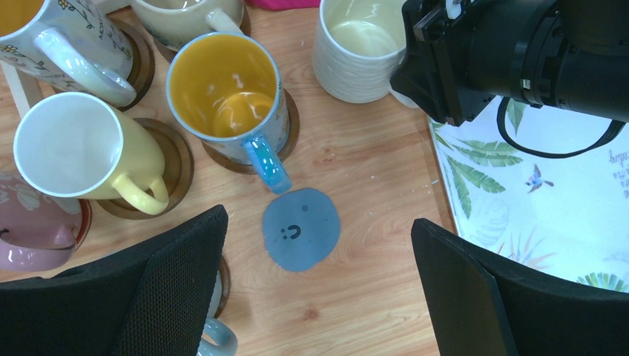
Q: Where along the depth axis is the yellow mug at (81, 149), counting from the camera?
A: Around 0.295m.
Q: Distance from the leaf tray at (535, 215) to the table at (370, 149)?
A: Around 0.197m.
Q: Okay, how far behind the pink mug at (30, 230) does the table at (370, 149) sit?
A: Around 0.099m.
